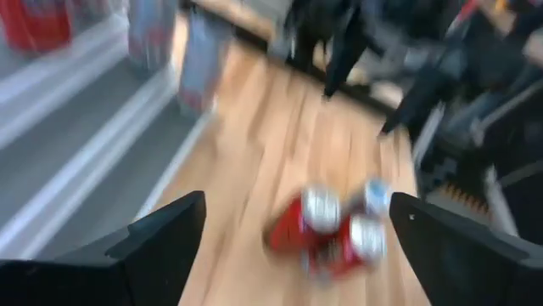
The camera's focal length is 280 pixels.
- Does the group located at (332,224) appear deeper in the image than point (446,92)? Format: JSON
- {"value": true}
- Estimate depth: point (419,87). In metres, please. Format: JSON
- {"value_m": 0.222}
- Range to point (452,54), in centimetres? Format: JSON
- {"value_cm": 21.0}
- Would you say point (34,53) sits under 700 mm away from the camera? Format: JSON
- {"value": true}
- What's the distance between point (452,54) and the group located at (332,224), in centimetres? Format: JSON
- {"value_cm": 20.4}
